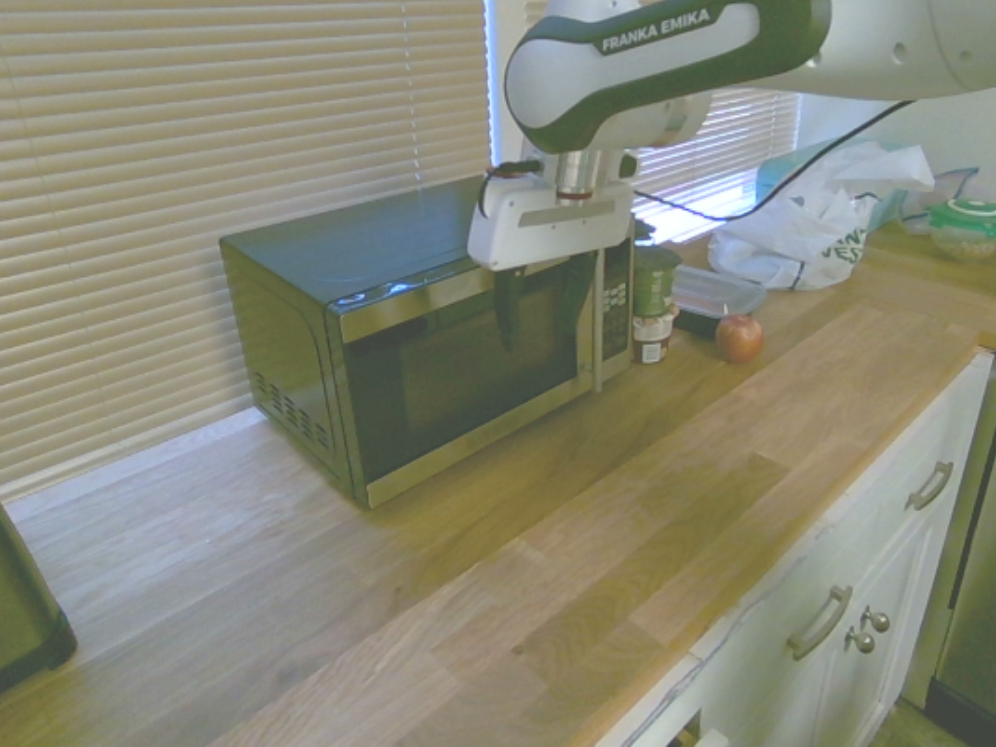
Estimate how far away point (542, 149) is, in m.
0.57
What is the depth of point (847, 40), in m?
0.42
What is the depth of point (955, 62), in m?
0.41
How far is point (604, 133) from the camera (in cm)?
55.8
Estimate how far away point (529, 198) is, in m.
0.68
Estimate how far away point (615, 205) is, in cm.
77.7
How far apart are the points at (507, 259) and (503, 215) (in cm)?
4.6
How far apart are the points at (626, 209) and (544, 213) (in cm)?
11.9
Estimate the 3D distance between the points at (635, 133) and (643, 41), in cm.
10.5
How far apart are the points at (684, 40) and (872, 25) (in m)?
0.11
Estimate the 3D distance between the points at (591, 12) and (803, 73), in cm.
24.6
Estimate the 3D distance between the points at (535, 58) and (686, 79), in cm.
12.4
